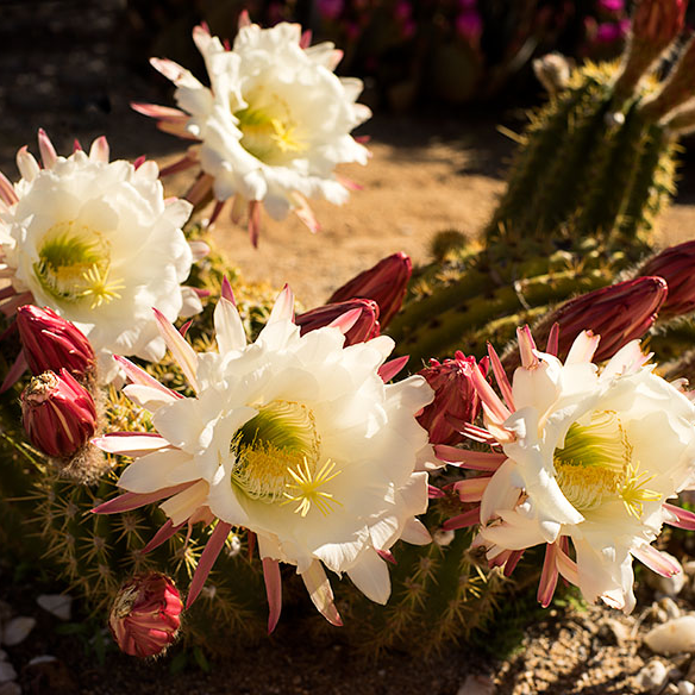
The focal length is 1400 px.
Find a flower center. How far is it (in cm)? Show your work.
Pixel: (282, 458)
Opposite edges: (255, 415), (324, 514)
Apparent span = √((324 − 255)² + (514 − 415)²) = 121 px
Real span ≈ 5.4 cm
Depth = focal length × real span / apparent span = 1400 × 5.4 / 121 = 62.5 cm
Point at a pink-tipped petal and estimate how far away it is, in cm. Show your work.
Pixel: (207, 559)
Opposite edges: (186, 607), (225, 521)
Apparent span = √((225 − 186)² + (607 − 521)²) = 94 px
Real span ≈ 4.2 cm
Depth = focal length × real span / apparent span = 1400 × 4.2 / 94 = 62.6 cm
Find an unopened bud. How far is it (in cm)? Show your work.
Pixel: (607, 314)
Opposite edges: (536, 335), (665, 295)
Apparent span = √((665 − 536)² + (335 − 295)²) = 135 px
Real span ≈ 6.7 cm
Depth = focal length × real span / apparent span = 1400 × 6.7 / 135 = 69.5 cm
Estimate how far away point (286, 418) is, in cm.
63.5
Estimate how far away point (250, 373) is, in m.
0.596
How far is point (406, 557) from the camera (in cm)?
74.9
